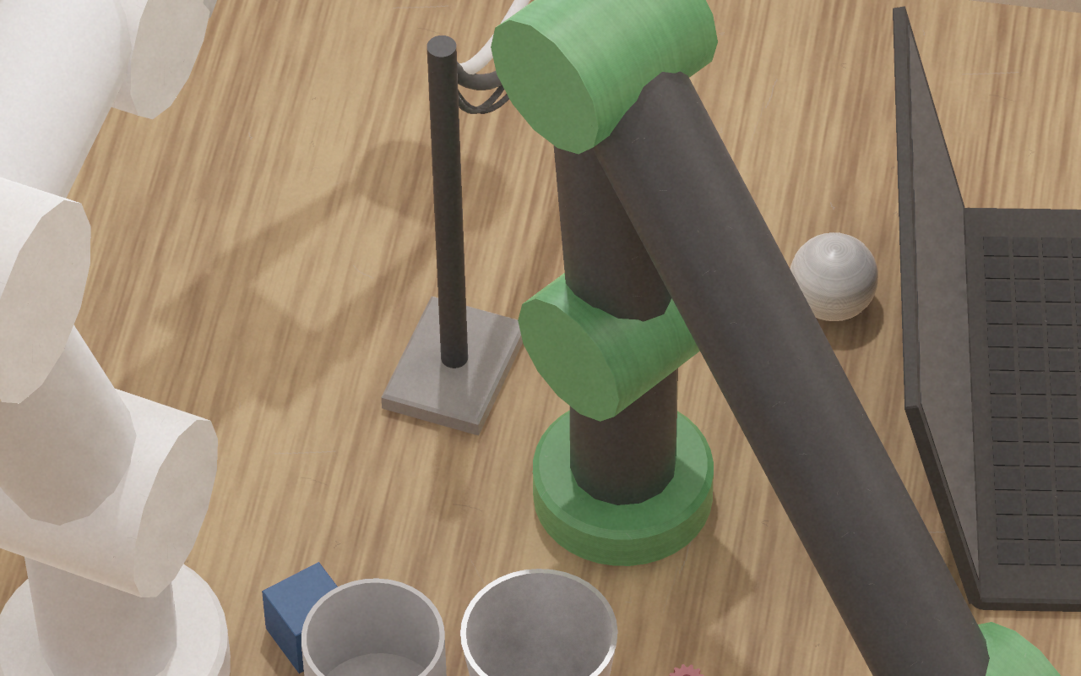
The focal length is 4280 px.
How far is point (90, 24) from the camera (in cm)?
236.5
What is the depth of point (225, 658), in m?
2.558
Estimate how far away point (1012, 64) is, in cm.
289.3
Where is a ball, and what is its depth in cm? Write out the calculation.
Location: (835, 275)
Edge pixels: (817, 236), (858, 313)
Span in pixels = √((858 − 817)² + (313 − 236)²) = 87 px
Real span ≈ 5.6 cm
Distance from the camera = focal length × real span / span in pixels = 4280 × 5.6 / 87 = 275.5 cm
